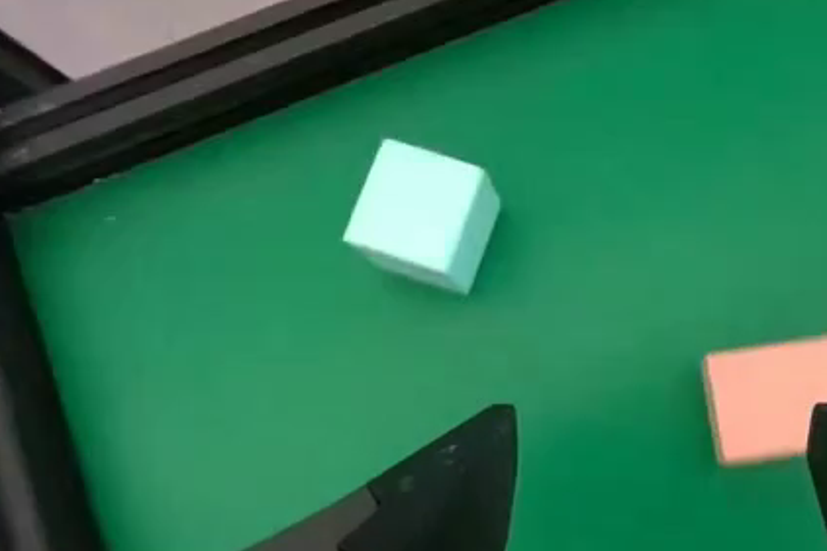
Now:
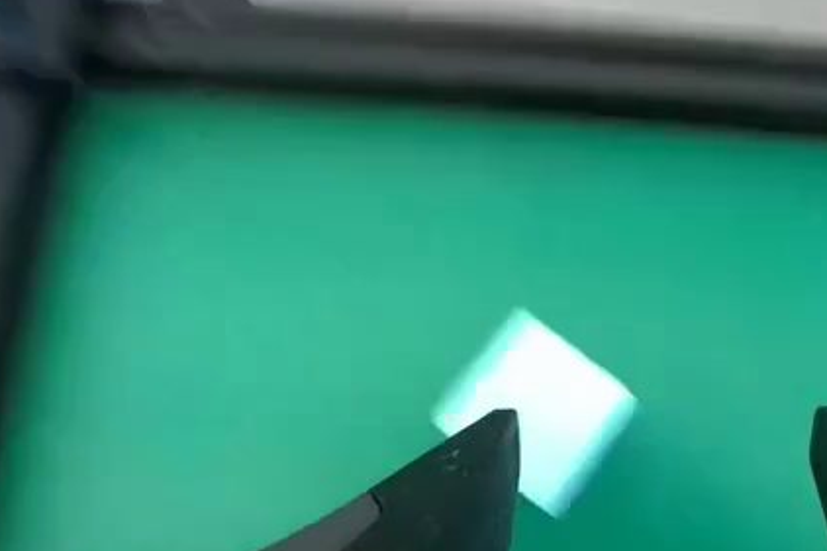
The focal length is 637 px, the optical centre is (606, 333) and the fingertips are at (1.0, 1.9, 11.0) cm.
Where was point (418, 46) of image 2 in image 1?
[243, 55]
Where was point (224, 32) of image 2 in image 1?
[79, 115]
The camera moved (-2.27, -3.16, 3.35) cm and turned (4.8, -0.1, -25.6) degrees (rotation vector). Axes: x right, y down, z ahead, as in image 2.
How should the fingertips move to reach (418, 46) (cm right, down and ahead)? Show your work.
Same point in image 1: (243, 55)
Lens distortion: small
Without the rotation = (243, 55) rotated by (-4.8, 0.1, 25.6) degrees = (397, -7)
Shift in y = -7 - 46 = -53 px
Pixels from centre = -7 - 333 = -340 px
Depth = (focal length * move down - pixels from centre * move ahead) / shift = (637 * (-3.16) - (-340) * 3.35) / (-53) = (-2012.92 - (-1139)) / (-53) = -873.92 / (-53) = 16.5 cm
Right of the camera = (x - centre x) * depth / focal length = (418 - 606) * 16.5 / 637 = -4.9 cm
Down from the camera = (y - centre y) * depth / focal length = (46 - 333) * 16.5 / 637 = -7.4 cm
Offset = (right, down, depth) - fingertips = (-4.9, -7.4, 16.5) - (1.0, 1.9, 11.0) = (-5.9, -9.3, 5.5) cm
Between the fingers? no
